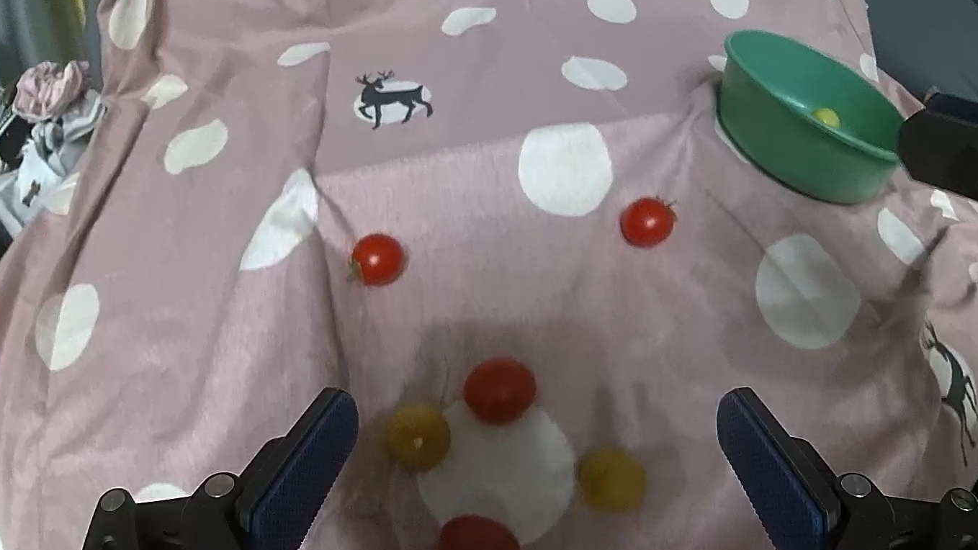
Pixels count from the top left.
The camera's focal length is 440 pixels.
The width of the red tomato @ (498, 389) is 1.2 inches.
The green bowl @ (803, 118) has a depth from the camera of 10.4 inches.
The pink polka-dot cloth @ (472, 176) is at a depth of 10.5 inches.
